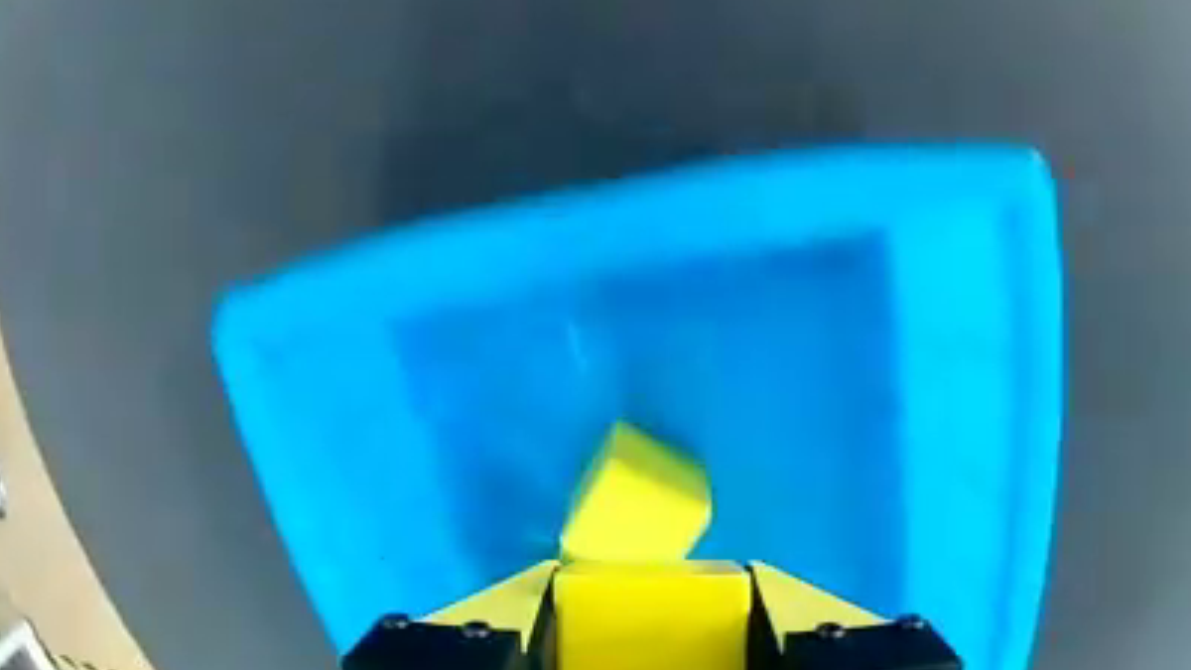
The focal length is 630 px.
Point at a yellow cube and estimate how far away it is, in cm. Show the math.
Pixel: (638, 507)
Opposite edges: (583, 483), (692, 545)
Apparent size = sqrt((692 - 583)^2 + (545 - 483)^2) = 125 px
Physical size ≈ 3.2 cm
Depth = focal length * physical size / apparent size = 630 * 3.2 / 125 = 16.1 cm
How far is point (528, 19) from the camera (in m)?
0.157
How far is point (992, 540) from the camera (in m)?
0.136
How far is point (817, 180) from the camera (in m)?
0.101
